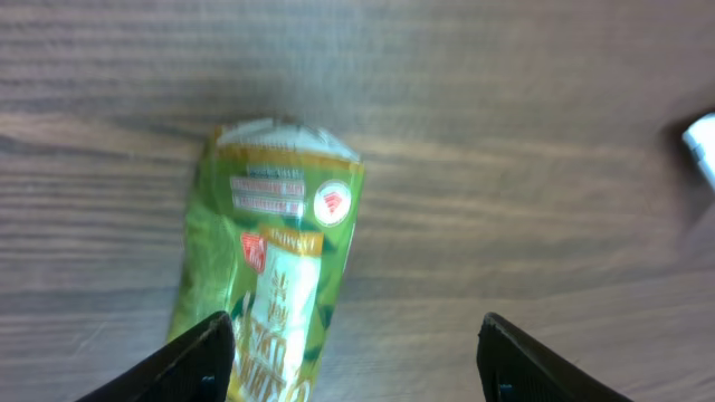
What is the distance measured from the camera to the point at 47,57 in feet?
0.443

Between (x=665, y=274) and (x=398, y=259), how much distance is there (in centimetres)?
19.6

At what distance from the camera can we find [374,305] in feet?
0.624

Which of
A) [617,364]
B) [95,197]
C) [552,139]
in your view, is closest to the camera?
[95,197]

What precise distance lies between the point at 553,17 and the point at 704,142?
0.117 metres

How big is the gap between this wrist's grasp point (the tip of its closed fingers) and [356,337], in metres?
0.104

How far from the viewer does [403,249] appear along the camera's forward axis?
0.618ft

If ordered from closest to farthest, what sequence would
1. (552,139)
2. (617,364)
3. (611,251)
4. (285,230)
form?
1. (285,230)
2. (552,139)
3. (611,251)
4. (617,364)

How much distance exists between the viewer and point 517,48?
0.183 metres

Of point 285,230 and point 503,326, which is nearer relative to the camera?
point 503,326

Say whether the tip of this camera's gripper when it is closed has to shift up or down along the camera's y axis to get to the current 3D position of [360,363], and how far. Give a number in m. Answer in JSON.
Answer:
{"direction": "down", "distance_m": 0.054}

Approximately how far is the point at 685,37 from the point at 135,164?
30.0 centimetres

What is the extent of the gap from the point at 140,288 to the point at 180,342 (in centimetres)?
10.4

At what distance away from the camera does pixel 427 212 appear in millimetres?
188

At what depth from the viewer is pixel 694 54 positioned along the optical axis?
8.39 inches

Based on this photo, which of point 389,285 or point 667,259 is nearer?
point 389,285

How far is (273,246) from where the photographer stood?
0.409 feet

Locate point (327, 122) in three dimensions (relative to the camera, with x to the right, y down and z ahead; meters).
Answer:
(-0.012, -0.035, 0.166)

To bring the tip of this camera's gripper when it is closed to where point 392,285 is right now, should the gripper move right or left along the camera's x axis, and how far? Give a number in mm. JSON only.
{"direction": "right", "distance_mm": 20}

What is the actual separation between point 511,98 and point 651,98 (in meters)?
0.097

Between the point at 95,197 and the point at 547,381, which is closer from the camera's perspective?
the point at 547,381

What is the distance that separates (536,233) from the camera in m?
0.209

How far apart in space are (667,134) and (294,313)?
0.806 ft

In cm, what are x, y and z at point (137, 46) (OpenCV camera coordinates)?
(-8.5, -6.0, 14.2)

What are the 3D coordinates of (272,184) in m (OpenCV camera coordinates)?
(-0.028, -0.005, 0.122)

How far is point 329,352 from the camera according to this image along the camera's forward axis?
18.9 centimetres

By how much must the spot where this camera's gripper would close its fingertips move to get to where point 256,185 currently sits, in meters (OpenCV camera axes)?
(-0.033, -0.039, 0.030)
